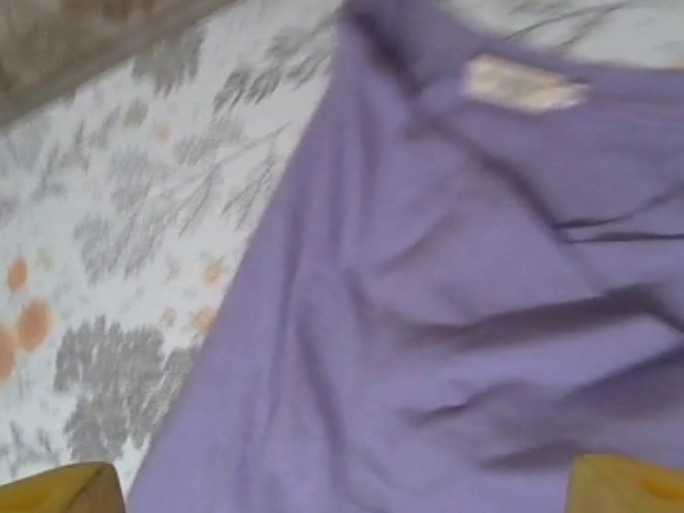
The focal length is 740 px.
With pixel x increasing to the right, is the small white sewn-in tag located at x=502, y=82's x-coordinate minus the image centre's x negative or positive?
Positive

If you had to point to where the lilac cloth located at x=485, y=295 isn't, would you point right or left of centre?
Left

